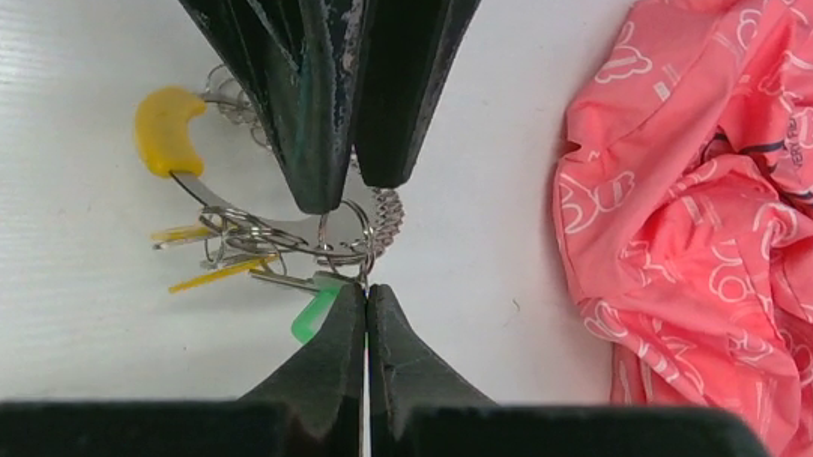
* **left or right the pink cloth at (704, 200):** right
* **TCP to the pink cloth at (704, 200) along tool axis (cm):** 16.5
